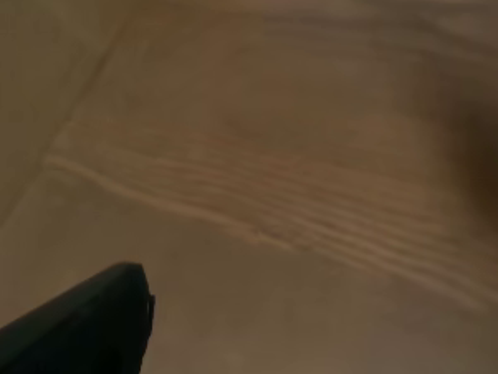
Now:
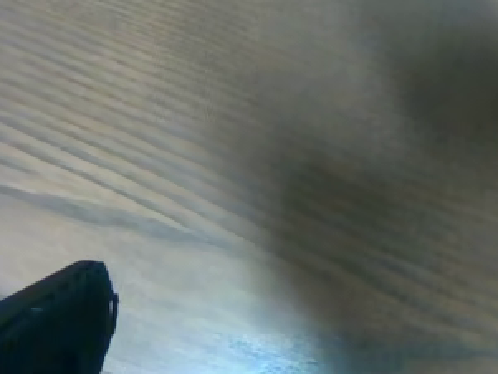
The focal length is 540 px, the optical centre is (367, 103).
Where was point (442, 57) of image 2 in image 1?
out of view
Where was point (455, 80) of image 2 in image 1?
out of view
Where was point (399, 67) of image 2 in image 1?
out of view
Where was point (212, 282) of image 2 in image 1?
out of view
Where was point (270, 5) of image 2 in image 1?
out of view
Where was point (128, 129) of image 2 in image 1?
out of view
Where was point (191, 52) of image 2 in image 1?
out of view
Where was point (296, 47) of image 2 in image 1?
out of view
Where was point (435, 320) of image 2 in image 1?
out of view
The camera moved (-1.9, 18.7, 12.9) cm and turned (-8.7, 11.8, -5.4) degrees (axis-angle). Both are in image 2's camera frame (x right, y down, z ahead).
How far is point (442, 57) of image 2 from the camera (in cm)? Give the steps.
In image 1: out of view, so can't triangulate
Depth ≈ 27.6 cm
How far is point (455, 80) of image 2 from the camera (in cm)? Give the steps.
In image 1: out of view, so can't triangulate
Depth ≈ 27.2 cm
